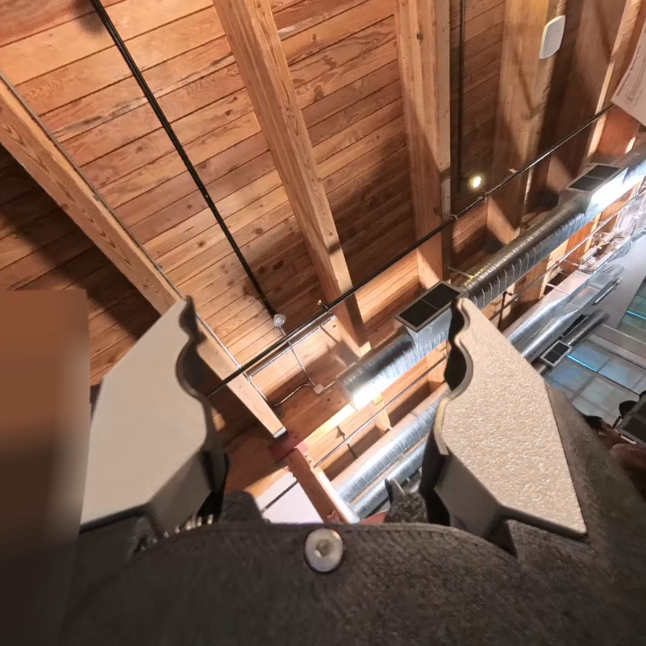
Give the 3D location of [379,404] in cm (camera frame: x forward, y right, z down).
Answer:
(461.9, 80.2, 113.8)

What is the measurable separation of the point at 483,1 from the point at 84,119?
10.344 ft

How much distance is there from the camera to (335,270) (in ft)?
9.02

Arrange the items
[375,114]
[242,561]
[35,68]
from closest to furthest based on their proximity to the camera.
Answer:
1. [242,561]
2. [35,68]
3. [375,114]

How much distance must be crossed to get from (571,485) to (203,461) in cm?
7.4

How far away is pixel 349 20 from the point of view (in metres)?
2.21

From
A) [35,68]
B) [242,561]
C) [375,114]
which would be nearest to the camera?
[242,561]

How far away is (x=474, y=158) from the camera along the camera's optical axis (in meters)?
3.58

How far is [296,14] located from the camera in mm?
2023

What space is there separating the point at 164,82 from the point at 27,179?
2.944ft

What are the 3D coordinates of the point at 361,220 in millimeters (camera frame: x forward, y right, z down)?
(3115, 370, -967)

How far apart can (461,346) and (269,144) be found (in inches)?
99.94

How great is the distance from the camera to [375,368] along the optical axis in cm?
307.8

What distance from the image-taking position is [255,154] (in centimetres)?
230.4

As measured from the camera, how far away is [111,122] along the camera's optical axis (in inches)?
71.45

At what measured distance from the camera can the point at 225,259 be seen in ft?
8.43

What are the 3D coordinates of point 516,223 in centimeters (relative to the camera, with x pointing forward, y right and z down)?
(402.1, 237.6, -121.4)

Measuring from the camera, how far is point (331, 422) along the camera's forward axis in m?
3.65

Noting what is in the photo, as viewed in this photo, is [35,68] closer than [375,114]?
Yes

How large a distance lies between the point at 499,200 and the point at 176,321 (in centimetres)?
464.9

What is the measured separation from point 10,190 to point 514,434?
244.9 cm

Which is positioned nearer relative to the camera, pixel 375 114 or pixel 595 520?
pixel 595 520
